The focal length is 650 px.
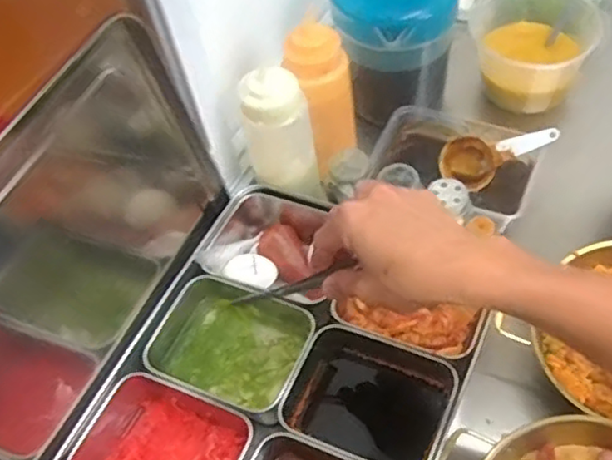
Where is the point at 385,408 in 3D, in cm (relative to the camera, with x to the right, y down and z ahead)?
(8.6, 19.4, 69.6)

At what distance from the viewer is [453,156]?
0.70m

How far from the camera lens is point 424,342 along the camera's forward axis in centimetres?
57.2

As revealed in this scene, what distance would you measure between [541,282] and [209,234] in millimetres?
351

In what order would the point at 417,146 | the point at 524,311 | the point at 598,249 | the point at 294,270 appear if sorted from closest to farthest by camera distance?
the point at 524,311, the point at 598,249, the point at 294,270, the point at 417,146

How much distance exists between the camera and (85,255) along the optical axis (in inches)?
26.73

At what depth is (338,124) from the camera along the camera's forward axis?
0.67 metres

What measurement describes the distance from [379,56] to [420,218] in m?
0.33

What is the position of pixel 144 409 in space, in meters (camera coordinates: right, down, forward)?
(-0.146, 0.163, 0.600)

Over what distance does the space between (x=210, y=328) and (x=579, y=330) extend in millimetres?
368

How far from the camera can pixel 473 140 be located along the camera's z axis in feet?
2.27

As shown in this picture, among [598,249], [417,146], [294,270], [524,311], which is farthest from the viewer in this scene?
[417,146]

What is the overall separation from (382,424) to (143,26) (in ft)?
1.48

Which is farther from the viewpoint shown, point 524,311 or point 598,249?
point 598,249

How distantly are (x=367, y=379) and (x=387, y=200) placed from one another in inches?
13.11

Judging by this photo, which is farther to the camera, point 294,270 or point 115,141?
point 115,141

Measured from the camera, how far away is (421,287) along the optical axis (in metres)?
0.39

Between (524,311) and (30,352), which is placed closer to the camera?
(524,311)

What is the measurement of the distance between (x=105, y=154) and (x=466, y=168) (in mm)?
391

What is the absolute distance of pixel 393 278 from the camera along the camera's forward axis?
0.40 meters

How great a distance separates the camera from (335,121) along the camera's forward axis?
667 mm

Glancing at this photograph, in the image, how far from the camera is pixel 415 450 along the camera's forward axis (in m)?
0.69

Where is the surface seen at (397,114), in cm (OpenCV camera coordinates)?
(9.9, -12.5, 71.1)
